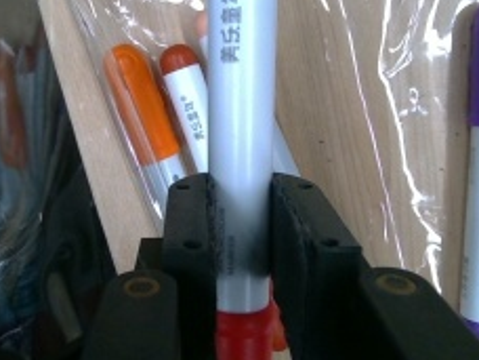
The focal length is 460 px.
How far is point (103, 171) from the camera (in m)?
0.200
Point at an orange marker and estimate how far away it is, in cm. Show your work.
Position in the image: (143, 121)
Edge pixels: (129, 136), (168, 120)
Span in the image = √((168 − 129)² + (136 − 120)²) = 42 px
Real span ≈ 1.7 cm
Distance = focal length × real span / span in the image = 460 × 1.7 / 42 = 18.6 cm
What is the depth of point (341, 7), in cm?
17.8
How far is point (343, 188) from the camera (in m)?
0.194
